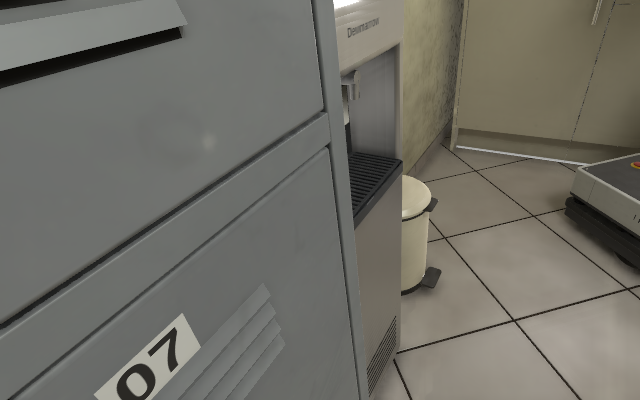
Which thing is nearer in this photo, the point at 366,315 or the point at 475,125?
the point at 366,315

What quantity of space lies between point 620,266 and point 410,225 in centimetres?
81.5

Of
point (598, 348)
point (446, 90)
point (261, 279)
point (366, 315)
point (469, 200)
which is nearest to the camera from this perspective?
point (261, 279)

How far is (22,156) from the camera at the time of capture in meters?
0.093

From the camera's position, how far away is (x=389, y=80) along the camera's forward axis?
0.610 meters

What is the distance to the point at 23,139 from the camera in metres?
0.093

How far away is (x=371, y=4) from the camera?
46.1 centimetres

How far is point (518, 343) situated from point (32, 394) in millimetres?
1216

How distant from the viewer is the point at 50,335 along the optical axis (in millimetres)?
110

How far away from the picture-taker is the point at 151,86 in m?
0.118

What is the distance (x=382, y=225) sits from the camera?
0.687 meters

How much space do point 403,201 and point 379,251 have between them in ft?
1.290

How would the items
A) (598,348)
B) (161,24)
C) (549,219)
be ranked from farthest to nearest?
1. (549,219)
2. (598,348)
3. (161,24)

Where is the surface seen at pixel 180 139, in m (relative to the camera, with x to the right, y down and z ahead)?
(-0.053, -0.023, 0.132)

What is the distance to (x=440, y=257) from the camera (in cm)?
136.8

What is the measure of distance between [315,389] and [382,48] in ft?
1.505

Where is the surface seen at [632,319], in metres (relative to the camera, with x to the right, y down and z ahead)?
(0.955, 0.365, 1.060)

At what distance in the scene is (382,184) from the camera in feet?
2.137

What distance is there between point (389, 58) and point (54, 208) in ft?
1.897

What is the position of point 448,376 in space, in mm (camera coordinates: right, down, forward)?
(366, 503, 988)

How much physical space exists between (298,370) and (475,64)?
6.094ft

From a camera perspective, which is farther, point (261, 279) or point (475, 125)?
point (475, 125)

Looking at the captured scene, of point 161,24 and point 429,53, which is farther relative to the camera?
point 429,53
